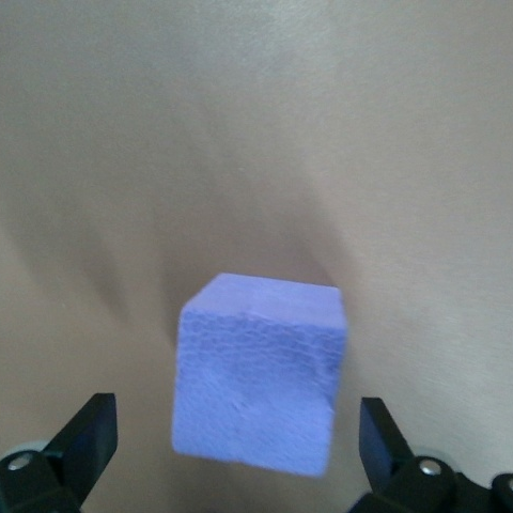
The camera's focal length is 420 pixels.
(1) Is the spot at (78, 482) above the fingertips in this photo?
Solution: No.
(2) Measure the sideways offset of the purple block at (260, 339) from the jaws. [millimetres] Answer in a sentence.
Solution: Measured sideways from the fingers, the position of the purple block is 9 mm right.
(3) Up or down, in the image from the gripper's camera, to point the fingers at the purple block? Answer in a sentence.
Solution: Pointing the TCP at the purple block means moving it in the image up.
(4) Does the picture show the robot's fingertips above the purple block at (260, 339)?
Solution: No.
